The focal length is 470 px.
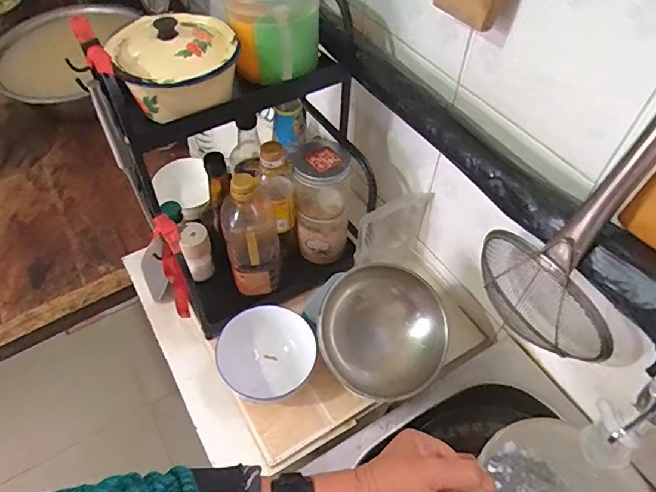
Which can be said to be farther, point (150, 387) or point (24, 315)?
point (150, 387)

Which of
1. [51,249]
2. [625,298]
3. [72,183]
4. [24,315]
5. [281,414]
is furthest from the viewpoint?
[72,183]

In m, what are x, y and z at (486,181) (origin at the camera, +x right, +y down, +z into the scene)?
(0.164, -0.067, 0.505)

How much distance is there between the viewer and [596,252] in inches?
16.86

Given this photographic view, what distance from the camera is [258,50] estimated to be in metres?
0.59

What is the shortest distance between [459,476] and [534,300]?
0.999 feet

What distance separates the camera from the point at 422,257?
0.84 m

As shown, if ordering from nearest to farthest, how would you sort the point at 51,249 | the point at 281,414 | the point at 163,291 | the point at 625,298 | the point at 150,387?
the point at 625,298 → the point at 281,414 → the point at 163,291 → the point at 51,249 → the point at 150,387

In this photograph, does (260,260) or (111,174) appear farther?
(111,174)

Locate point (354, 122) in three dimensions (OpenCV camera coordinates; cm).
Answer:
(4.4, -21.5, 83.4)

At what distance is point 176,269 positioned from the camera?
2.100 ft

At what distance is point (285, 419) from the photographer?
0.66m

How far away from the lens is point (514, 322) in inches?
21.69

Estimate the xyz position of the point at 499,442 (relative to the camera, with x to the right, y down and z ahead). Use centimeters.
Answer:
(15.4, 17.8, 43.2)

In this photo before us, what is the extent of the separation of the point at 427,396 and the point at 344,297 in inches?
7.01

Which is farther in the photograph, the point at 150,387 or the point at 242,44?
the point at 150,387

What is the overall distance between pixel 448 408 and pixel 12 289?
2.704ft

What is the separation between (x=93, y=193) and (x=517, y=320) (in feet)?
3.03

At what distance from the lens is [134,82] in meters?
0.52

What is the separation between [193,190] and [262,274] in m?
0.43

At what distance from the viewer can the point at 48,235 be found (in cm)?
97.7

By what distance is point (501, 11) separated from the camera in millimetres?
472

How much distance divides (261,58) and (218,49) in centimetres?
5.8
